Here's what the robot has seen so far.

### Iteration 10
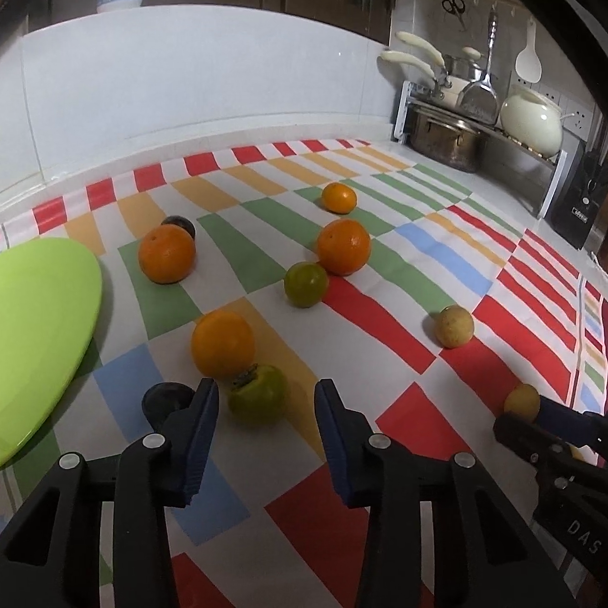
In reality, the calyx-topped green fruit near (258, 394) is 2.5 centimetres wide.

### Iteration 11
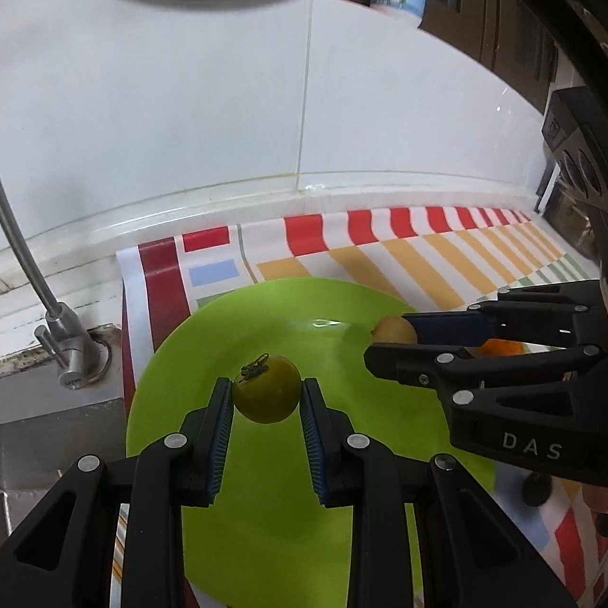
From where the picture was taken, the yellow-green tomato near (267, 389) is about 10.4 centimetres away.

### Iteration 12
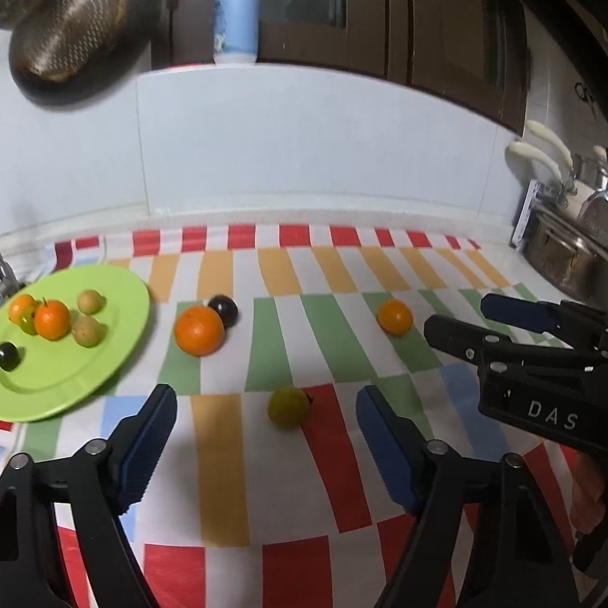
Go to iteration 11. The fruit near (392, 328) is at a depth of 14.0 centimetres.
